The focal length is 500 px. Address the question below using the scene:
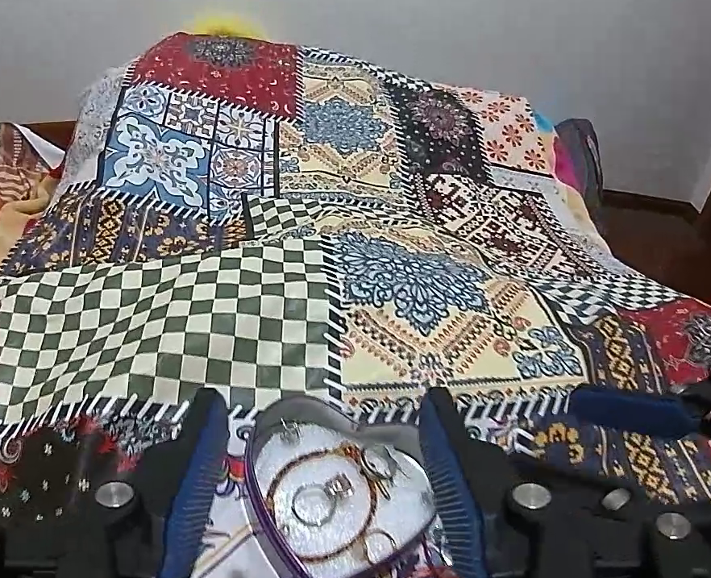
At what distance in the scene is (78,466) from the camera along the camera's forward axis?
22.0cm

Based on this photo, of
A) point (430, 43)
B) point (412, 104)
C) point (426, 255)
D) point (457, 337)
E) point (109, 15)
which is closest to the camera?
point (457, 337)

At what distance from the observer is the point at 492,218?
63.2cm

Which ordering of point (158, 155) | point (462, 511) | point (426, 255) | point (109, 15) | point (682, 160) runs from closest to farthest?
point (462, 511)
point (426, 255)
point (158, 155)
point (109, 15)
point (682, 160)

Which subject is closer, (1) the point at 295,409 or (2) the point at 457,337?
(1) the point at 295,409

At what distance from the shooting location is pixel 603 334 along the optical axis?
1.117ft

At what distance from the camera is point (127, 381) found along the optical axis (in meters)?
0.25

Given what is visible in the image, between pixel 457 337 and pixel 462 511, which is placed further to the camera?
pixel 457 337

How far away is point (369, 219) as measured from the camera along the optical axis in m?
0.46

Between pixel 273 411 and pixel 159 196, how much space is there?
0.33 m

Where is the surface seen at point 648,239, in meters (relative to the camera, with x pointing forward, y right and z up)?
(1.773, 1.206, 0.192)

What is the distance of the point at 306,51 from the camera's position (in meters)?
0.73

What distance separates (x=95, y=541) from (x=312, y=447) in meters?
0.18

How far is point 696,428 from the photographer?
0.496ft

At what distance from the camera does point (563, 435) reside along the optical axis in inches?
11.45

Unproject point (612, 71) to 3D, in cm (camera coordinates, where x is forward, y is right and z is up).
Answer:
(148.5, 93.4, 76.9)

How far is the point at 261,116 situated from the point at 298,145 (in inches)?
2.70

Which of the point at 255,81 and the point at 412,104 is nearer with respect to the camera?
the point at 255,81

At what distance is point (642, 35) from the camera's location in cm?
139.1

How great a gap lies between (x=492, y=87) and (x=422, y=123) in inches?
37.69

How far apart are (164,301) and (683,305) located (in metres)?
0.47

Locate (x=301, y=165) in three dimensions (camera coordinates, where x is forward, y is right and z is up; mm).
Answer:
(598, -66, 153)

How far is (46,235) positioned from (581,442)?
1.612 ft
